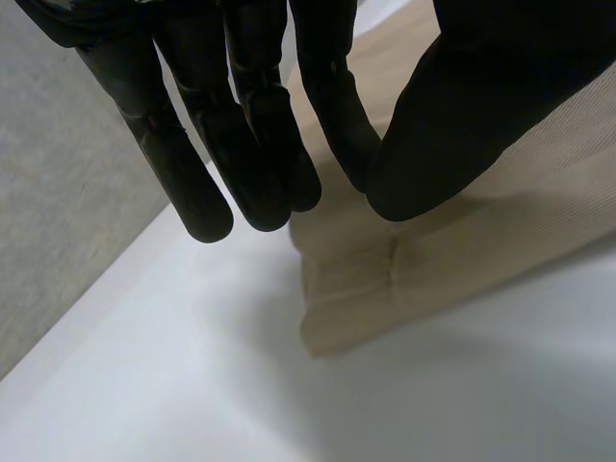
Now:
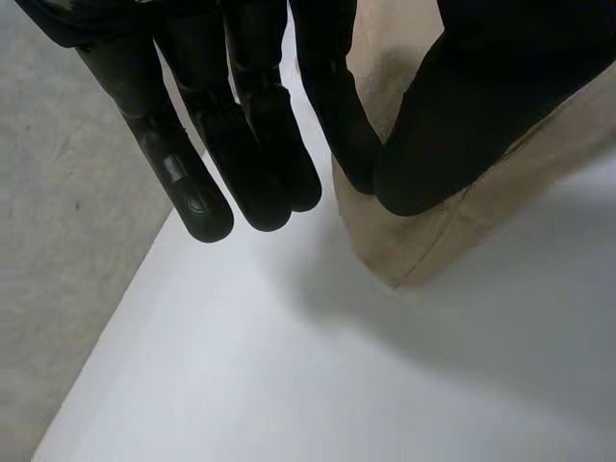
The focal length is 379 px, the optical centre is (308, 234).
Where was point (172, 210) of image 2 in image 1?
[94, 283]
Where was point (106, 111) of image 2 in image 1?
[46, 170]
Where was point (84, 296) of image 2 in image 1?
out of view
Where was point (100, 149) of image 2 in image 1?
[27, 207]
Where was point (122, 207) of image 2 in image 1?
[35, 272]
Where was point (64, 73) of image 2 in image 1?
[10, 126]
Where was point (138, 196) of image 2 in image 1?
[57, 263]
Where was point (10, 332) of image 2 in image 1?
out of view
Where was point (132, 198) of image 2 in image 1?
[50, 264]
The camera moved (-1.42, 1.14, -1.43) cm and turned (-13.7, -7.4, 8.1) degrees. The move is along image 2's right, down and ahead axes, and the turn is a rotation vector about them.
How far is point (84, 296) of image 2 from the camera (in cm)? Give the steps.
Same point in image 1: out of view, so can't triangulate
Depth by eye ~ 47.1 cm
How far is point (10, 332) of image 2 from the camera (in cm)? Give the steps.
Same point in image 1: out of view, so can't triangulate
Depth by eye ~ 43.6 cm
